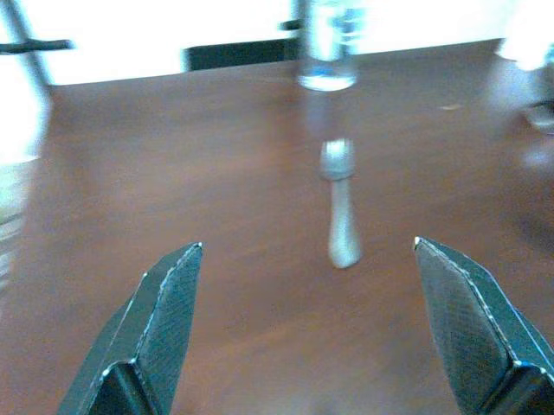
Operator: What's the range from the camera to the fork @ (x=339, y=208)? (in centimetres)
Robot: Looks like 33.4 centimetres.
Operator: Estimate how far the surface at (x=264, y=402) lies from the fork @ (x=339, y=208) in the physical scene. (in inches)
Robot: Roughly 7.3 inches.
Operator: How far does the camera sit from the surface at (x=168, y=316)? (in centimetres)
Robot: Somewhere near 8.0 centimetres.
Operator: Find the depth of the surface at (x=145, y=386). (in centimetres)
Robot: Estimated at 6.7 centimetres.
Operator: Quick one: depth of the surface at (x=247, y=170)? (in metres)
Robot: Estimated at 0.384 metres.
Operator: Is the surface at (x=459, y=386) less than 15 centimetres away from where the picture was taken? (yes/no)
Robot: Yes
